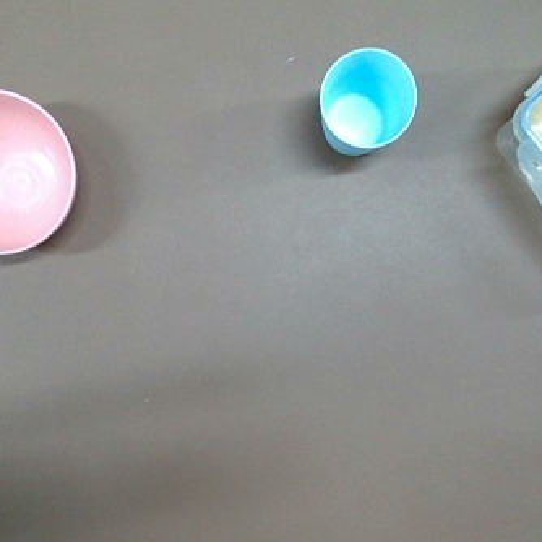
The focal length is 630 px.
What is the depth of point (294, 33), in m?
0.557
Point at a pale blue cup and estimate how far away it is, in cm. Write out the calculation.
Location: (369, 88)
Edges: (368, 47), (368, 151)
Size in pixels = 151 - 47 = 104 px
Actual size: about 9.1 cm
Depth = focal length * actual size / size in pixels = 630 * 9.1 / 104 = 55.1 cm
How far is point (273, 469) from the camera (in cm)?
61.3
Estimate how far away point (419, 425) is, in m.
0.607
